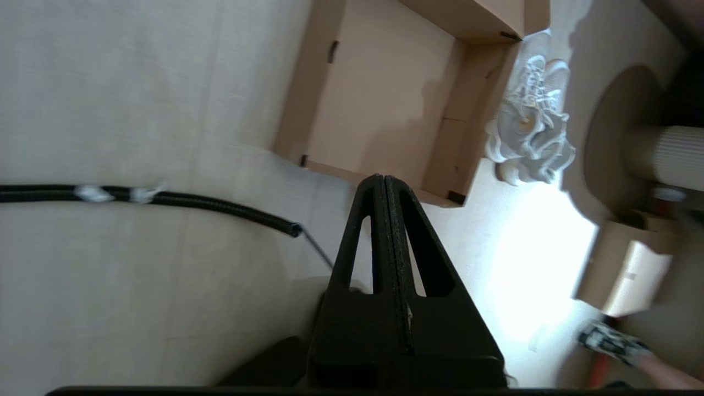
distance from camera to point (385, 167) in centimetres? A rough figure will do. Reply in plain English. Roughly 70 centimetres from the viewpoint.
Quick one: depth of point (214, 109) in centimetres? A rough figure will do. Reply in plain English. I'd estimate 54 centimetres.
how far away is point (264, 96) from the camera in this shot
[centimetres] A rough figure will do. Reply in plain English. Roughly 57 centimetres from the viewpoint.
